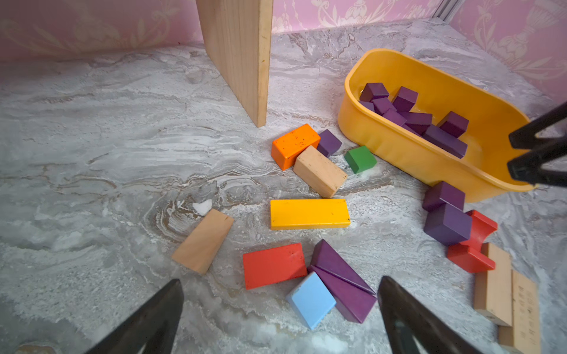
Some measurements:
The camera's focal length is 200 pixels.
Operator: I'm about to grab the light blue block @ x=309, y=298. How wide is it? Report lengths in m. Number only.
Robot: 0.032
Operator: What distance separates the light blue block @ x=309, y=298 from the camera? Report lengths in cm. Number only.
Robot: 17.1
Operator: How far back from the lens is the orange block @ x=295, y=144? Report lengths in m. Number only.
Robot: 0.252
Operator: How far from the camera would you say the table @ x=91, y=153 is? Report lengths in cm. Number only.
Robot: 24.6
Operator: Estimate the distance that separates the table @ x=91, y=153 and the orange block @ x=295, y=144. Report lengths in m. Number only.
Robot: 0.252
